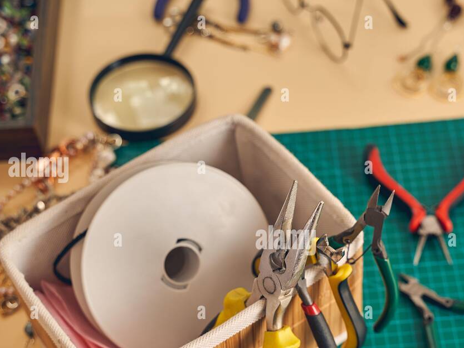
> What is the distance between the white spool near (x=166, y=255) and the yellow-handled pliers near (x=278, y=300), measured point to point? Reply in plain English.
That's roughly 116 millimeters.
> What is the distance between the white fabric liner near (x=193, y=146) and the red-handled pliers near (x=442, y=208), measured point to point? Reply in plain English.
That's roughly 204 millimeters.
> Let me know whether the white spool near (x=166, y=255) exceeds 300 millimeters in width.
No.
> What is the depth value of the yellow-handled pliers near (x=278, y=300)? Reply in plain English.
Close to 761 millimeters.
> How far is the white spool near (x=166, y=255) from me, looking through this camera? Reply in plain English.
Its depth is about 843 millimeters.
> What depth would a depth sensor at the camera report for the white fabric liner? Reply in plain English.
862 millimeters, roughly.
